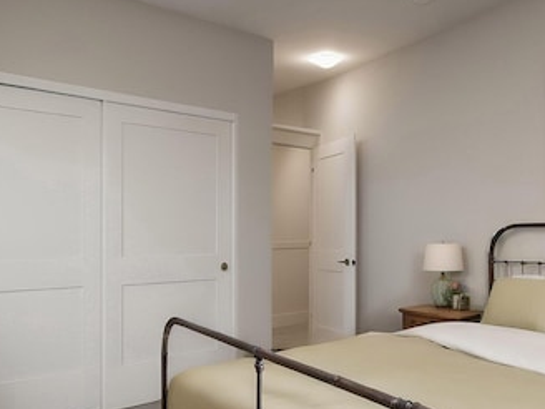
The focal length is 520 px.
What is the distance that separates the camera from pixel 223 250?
4.17 meters

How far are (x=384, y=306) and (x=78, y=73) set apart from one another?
2.94 metres

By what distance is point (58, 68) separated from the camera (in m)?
3.63

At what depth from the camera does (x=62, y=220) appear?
3.63 metres

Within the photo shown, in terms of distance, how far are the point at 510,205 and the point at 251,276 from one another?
2073mm

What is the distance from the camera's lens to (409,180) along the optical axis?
14.2ft

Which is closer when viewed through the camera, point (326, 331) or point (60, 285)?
point (60, 285)

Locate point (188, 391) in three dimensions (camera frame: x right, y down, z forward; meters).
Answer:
(-0.33, 0.77, 2.16)

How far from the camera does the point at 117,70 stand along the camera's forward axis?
382 centimetres

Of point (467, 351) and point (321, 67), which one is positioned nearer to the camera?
point (467, 351)

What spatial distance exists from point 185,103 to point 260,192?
87 centimetres

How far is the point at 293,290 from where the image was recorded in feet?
21.6

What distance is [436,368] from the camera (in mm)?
2035

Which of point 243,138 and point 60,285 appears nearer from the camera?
point 60,285

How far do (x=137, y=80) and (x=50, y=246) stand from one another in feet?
4.14

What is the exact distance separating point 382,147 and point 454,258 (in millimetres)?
1409

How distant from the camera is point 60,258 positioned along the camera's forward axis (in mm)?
3606

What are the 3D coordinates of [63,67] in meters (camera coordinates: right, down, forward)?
(-1.28, -0.86, 3.65)

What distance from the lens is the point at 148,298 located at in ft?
12.7

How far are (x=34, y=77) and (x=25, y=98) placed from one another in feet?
0.47

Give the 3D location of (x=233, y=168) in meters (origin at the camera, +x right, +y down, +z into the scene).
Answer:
(-0.28, -0.27, 4.24)

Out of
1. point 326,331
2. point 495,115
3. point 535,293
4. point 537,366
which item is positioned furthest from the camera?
point 326,331

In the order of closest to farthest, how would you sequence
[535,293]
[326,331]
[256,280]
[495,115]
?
[535,293] < [495,115] < [256,280] < [326,331]
